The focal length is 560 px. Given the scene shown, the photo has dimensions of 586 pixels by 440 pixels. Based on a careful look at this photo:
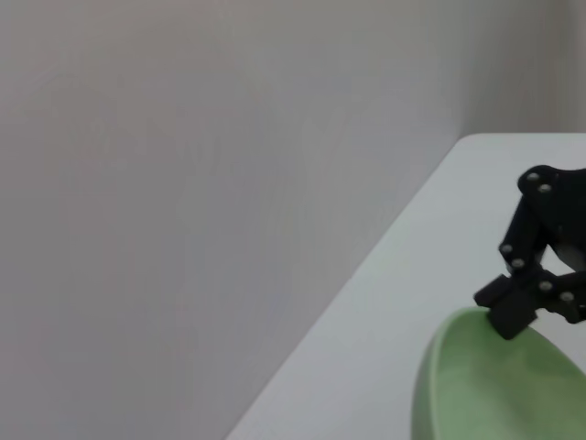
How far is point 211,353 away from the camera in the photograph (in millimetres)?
501

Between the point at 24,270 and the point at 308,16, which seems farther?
the point at 308,16

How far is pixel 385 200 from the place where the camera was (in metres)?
0.692

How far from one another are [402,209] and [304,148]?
238 millimetres

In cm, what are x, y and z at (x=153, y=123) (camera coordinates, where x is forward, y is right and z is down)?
(40.4, -9.6, -7.2)

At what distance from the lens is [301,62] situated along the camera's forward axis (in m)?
0.512

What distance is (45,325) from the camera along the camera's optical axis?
14.78 inches

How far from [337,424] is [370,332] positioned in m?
0.110

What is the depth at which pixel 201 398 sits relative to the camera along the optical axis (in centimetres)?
50.2

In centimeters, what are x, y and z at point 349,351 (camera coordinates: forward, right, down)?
(56.8, 6.3, 13.1)

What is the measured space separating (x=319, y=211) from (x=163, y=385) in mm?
234

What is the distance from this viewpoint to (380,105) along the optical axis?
2.097 feet

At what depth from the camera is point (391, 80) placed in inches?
25.34

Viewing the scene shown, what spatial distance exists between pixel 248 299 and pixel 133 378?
0.428 feet

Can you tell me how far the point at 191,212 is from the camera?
0.452 meters

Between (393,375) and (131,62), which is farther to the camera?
(393,375)

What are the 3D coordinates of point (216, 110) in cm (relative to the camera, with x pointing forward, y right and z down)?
(44.8, -5.6, -9.0)

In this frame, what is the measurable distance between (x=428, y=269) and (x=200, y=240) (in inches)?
11.23

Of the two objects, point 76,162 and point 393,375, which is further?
point 393,375

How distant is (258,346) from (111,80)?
11.58 inches

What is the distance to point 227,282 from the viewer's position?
501 millimetres
